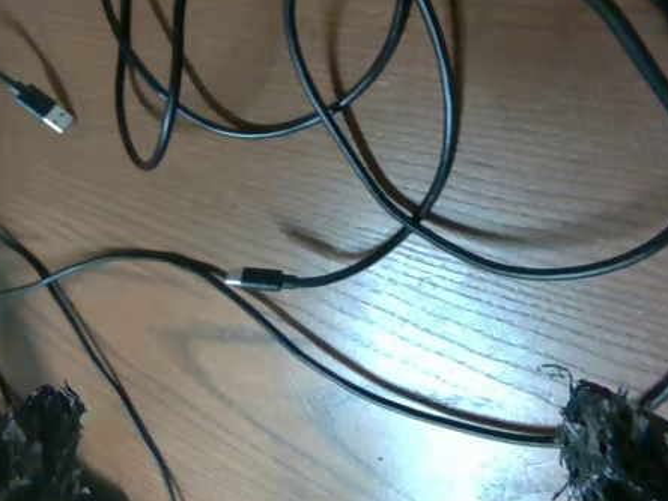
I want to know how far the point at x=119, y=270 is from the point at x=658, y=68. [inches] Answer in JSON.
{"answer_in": 11.3}
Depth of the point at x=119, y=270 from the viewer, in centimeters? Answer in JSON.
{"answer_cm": 30.2}
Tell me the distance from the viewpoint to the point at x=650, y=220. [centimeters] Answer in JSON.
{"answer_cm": 17.7}
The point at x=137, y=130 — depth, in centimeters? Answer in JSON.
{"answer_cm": 26.6}
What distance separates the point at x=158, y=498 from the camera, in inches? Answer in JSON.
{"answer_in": 13.7}
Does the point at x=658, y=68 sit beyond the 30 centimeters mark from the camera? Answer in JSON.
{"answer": false}
